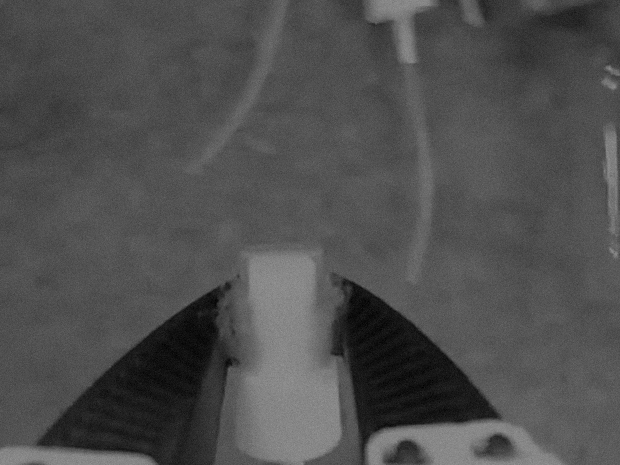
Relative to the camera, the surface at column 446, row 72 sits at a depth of eight inches.
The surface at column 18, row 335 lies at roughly ten inches from the camera.
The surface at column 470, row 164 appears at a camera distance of nine inches.
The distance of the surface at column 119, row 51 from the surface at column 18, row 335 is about six inches.
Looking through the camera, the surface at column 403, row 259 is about nine inches away.
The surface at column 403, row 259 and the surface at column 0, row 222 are seven inches apart.
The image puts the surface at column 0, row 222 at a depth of nine inches.
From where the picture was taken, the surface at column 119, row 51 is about eight inches away.
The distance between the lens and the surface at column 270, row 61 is eight inches.
